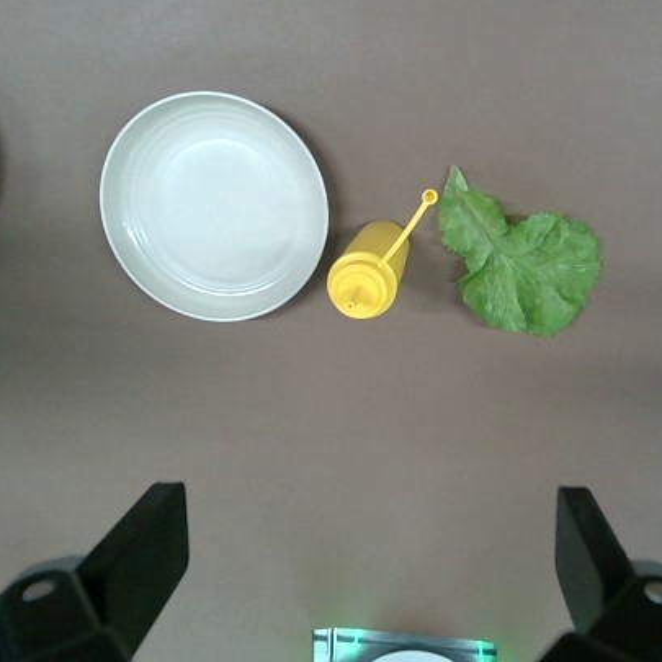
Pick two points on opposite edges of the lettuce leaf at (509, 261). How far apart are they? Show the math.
Physical size ≈ 14.0 cm
Opposite edges: (441, 232), (588, 296)
Size in pixels = √((588 - 441)² + (296 - 232)²) = 160 px
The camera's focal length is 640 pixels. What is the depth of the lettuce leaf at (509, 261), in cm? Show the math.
Distance = focal length × physical size / size in pixels = 640 × 14.0 / 160 = 56.0 cm
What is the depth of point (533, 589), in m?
0.65
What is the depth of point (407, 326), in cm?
58.1
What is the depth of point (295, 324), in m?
0.58
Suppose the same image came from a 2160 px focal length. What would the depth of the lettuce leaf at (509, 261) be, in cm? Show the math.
Distance = focal length × physical size / size in pixels = 2160 × 14.0 / 160 = 189.0 cm
